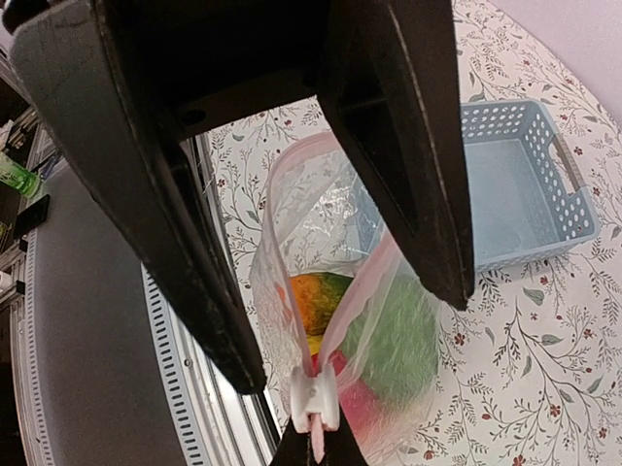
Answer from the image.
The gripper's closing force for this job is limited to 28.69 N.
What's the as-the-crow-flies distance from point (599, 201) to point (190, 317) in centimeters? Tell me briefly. approx 54.6 cm
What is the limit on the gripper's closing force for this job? 28.69 N
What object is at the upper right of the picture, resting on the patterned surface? a plastic basket
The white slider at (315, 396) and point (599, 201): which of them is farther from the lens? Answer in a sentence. Point (599, 201) is the farther one.
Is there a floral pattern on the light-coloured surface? yes
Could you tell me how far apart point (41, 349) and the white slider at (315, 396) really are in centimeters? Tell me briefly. Looks like 70.2 cm.
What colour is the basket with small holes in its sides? light blue
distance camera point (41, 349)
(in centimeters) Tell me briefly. 47.6 cm, roughly.
